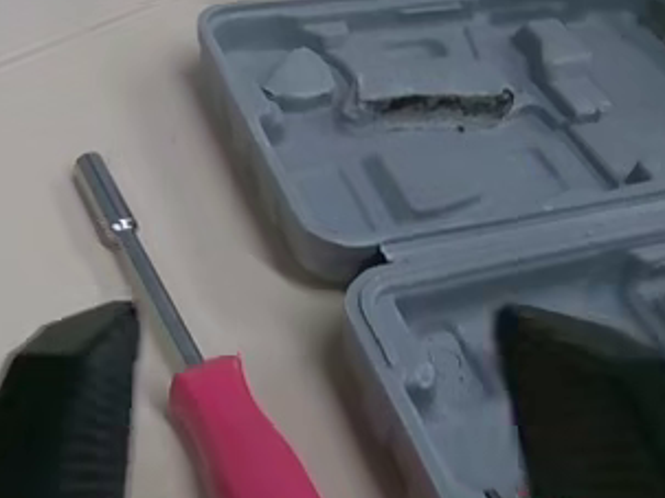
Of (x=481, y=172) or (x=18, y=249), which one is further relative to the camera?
(x=481, y=172)

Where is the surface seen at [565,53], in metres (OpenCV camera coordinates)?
(0.087, -0.073, 0.336)

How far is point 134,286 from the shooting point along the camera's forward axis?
249 millimetres

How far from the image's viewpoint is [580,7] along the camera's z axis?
0.375 meters

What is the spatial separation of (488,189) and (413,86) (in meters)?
0.050

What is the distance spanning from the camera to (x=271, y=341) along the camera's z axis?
0.242m

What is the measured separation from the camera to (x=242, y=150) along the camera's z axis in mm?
287

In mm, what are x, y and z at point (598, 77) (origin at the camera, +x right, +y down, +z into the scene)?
(102, -66, 347)

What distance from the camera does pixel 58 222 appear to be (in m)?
0.263

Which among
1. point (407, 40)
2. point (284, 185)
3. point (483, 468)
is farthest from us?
point (407, 40)

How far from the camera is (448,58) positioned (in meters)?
0.333

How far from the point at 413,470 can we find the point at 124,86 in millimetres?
184

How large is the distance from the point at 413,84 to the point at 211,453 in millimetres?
166

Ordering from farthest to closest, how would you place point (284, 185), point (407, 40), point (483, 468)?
point (407, 40), point (284, 185), point (483, 468)

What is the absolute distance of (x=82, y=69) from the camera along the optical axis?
31.9cm

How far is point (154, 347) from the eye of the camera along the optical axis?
233 mm

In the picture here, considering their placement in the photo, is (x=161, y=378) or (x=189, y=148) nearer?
(x=161, y=378)

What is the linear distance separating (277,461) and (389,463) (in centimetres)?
3.1

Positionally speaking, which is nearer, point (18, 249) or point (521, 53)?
point (18, 249)

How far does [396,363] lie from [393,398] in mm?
11

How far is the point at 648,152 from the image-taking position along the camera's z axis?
31.1 cm

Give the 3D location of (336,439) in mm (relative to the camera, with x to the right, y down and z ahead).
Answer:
(1, 48, 220)

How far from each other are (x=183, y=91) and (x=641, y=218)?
0.532ft
